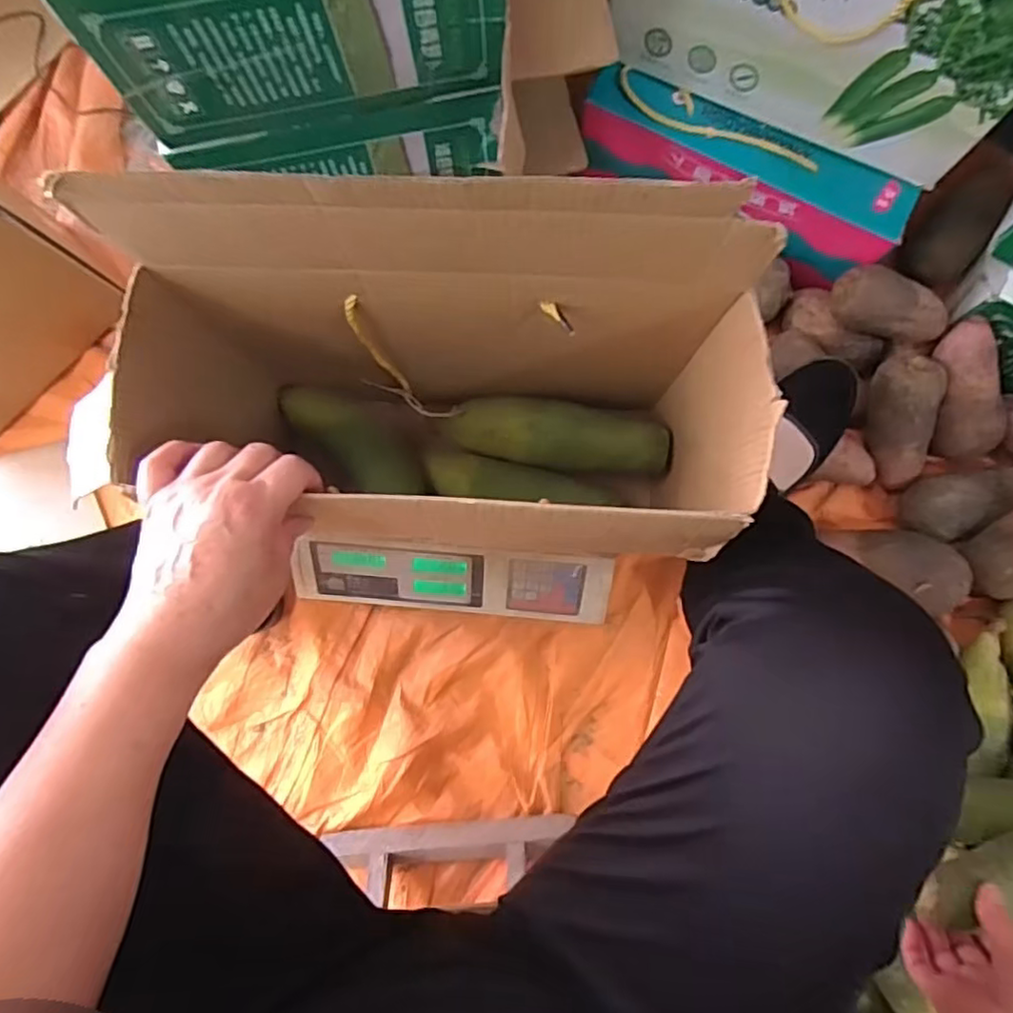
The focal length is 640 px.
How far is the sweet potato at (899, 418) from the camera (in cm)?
66.9
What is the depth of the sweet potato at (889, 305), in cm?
64.5
